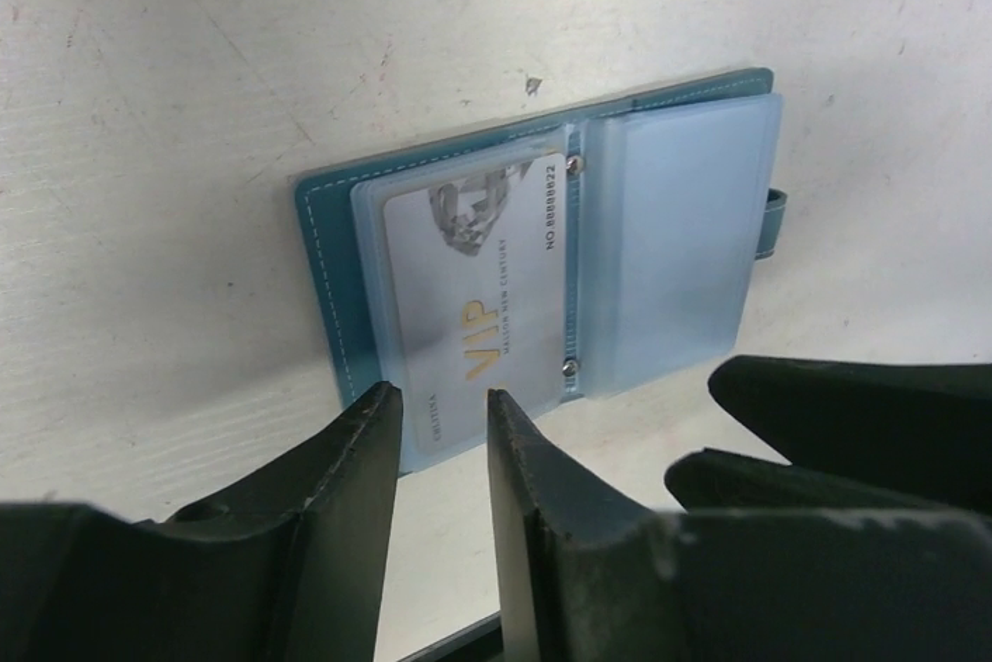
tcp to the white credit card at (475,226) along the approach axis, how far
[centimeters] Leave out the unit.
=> 4.4
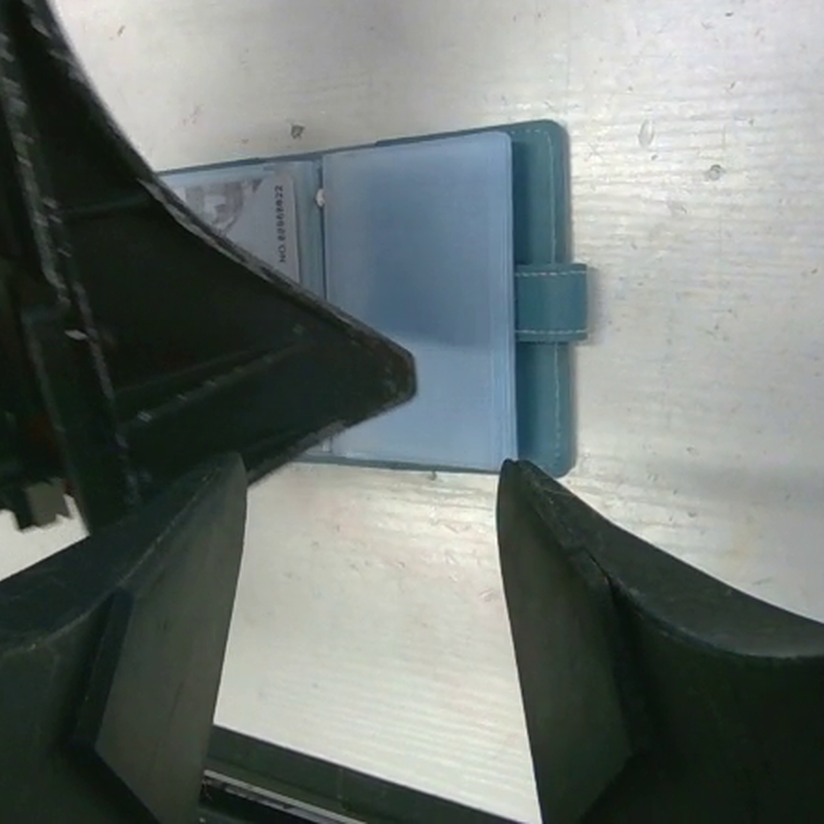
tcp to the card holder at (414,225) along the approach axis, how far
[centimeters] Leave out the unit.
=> 10.1
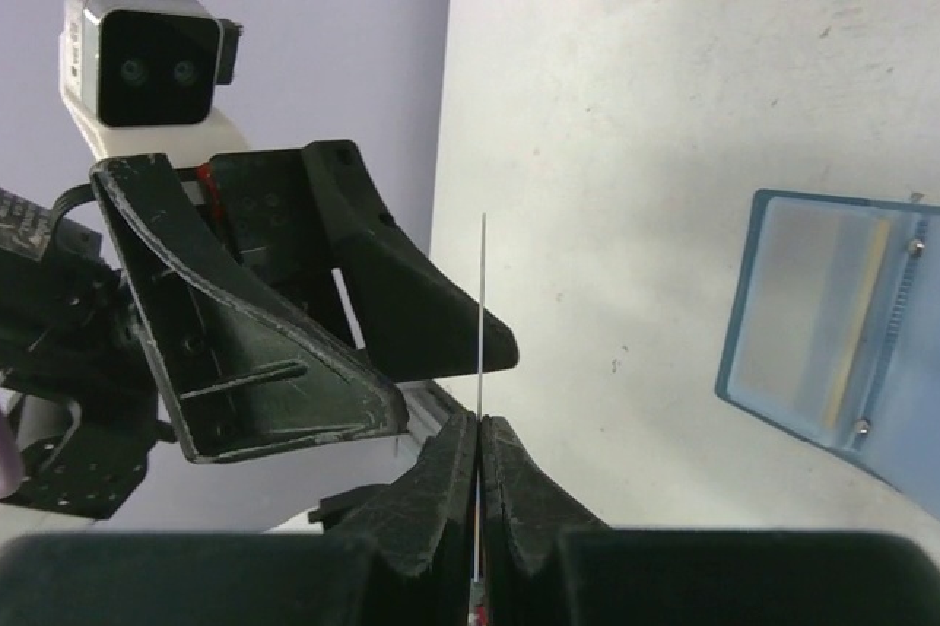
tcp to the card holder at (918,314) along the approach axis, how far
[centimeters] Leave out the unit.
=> 7.0
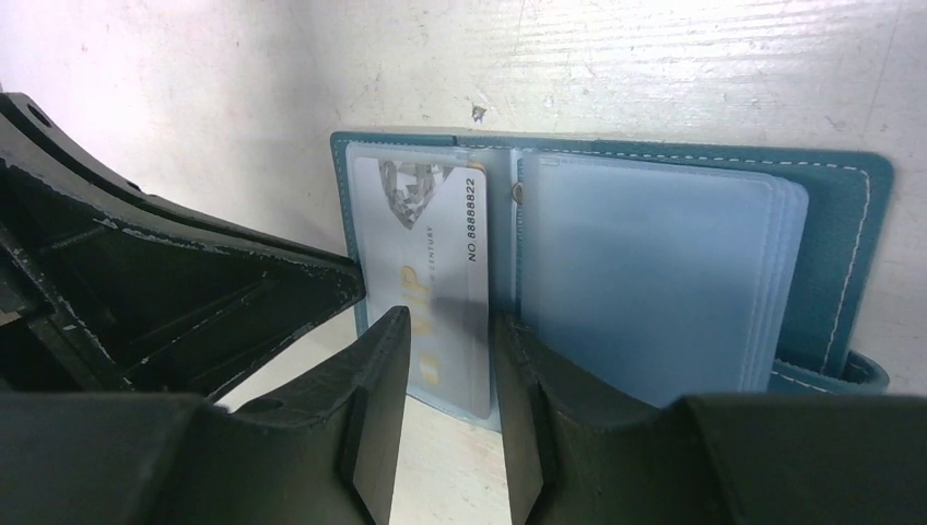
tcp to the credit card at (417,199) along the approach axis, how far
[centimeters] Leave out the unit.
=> 3.2
